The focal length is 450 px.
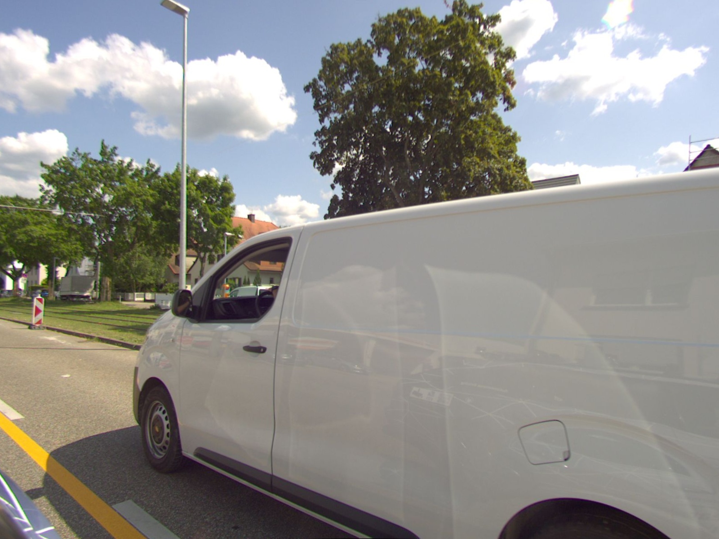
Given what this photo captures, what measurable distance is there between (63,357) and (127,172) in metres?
37.1

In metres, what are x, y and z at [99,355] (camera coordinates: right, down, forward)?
(-6.52, 2.10, 11.33)

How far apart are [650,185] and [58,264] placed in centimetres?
5855

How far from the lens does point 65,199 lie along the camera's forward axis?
135 feet

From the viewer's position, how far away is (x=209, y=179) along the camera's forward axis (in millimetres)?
29626

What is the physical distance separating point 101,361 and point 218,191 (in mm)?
21315

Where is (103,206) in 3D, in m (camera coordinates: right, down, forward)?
(-22.76, -5.46, 40.10)

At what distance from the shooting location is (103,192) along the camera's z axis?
38.7 meters

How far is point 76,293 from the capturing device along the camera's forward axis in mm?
46492

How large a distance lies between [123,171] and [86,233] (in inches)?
281

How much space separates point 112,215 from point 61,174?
719 centimetres

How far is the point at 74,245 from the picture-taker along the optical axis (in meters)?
50.3

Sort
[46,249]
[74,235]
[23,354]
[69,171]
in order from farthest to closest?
[46,249]
[74,235]
[69,171]
[23,354]

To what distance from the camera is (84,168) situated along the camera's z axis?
41567 millimetres

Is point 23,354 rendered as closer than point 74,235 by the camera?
Yes

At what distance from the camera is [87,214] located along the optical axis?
44.9 m

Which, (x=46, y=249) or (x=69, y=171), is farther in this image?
(x=46, y=249)

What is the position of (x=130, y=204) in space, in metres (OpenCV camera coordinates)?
(-19.39, -5.33, 38.14)

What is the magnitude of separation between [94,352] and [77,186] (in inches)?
1331

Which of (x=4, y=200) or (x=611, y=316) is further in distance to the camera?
(x=4, y=200)

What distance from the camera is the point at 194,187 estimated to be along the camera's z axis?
1189 inches

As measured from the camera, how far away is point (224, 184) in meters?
30.9

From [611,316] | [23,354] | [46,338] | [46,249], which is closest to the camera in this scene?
[611,316]
